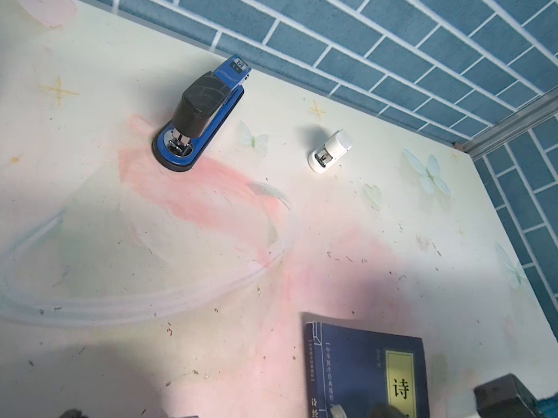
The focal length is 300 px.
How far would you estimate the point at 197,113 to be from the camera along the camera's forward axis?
0.768 feet

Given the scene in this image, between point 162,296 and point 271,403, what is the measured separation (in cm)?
11.7

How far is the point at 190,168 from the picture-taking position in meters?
0.28

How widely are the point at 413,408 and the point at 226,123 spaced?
1.076 feet

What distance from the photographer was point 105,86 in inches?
10.33

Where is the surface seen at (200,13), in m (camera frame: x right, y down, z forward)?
(-0.098, -0.217, 0.370)

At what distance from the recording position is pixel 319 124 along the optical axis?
17.23 inches

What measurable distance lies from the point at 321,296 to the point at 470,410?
0.14 m

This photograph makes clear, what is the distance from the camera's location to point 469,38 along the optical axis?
50.9 centimetres

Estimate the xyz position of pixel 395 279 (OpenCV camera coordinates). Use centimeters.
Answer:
(13.6, 8.3, 38.9)

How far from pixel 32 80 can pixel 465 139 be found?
31.03 inches

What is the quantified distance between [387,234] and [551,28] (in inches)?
14.96

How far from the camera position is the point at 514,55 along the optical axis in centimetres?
56.2

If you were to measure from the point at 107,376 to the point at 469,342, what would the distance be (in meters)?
0.44

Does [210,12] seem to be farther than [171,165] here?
Yes

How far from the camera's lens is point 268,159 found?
348 millimetres

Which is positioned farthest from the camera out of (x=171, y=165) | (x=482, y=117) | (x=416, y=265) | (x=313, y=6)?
(x=482, y=117)

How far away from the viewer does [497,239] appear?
624mm

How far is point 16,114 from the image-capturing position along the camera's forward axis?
20.5 centimetres

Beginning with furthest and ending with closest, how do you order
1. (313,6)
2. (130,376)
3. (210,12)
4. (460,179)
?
(460,179) > (313,6) > (210,12) > (130,376)

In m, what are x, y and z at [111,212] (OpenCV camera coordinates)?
(-0.130, 0.003, 0.216)

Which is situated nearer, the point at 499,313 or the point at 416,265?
the point at 416,265

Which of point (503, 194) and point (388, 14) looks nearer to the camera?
point (388, 14)
